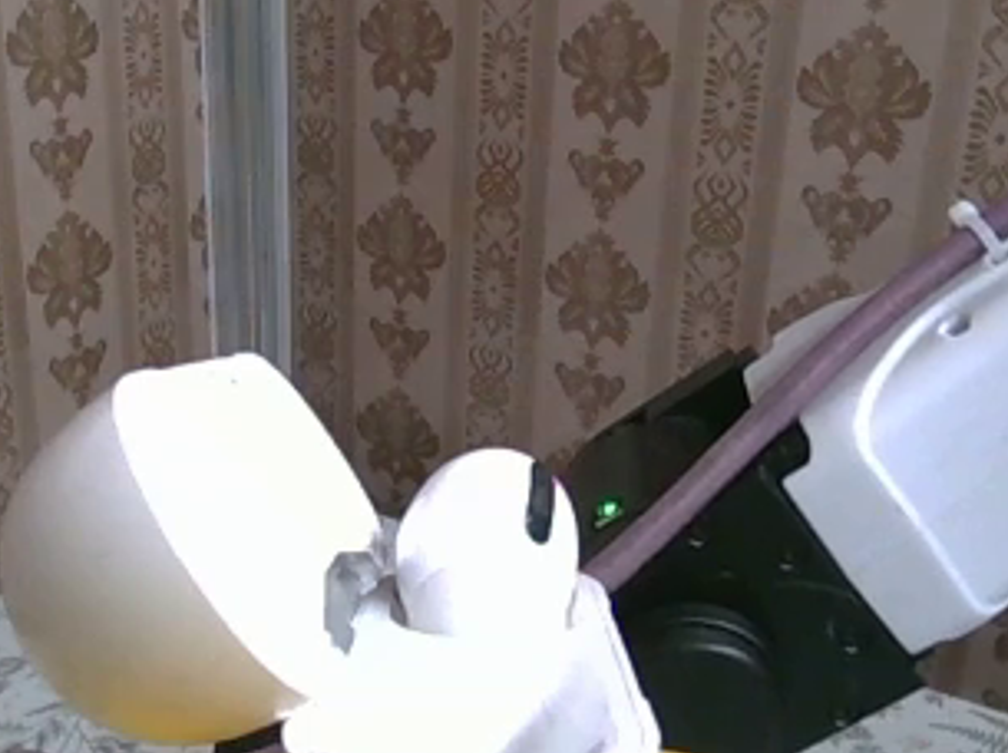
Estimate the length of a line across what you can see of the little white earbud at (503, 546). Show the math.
Actual size ≈ 1.4 cm
Edges: (398, 546), (576, 546)
Size in pixels = 576 - 398 = 178 px
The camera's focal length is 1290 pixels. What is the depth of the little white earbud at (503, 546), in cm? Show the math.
Distance from the camera = focal length · actual size / size in pixels = 1290 · 1.4 / 178 = 10.1 cm
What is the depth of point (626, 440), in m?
0.299
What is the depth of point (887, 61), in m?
0.655
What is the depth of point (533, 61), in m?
0.760
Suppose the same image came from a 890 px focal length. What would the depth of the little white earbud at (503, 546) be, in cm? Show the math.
Distance from the camera = focal length · actual size / size in pixels = 890 · 1.4 / 178 = 7.0 cm
